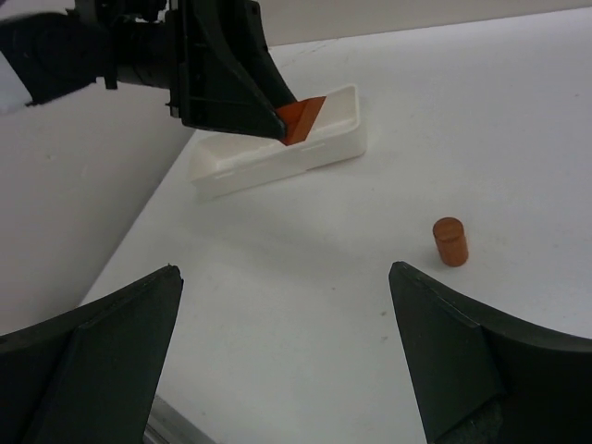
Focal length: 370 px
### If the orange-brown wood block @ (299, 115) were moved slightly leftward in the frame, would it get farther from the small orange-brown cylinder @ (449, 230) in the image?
Yes

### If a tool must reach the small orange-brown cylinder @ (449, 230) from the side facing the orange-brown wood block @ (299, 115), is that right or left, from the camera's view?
Left

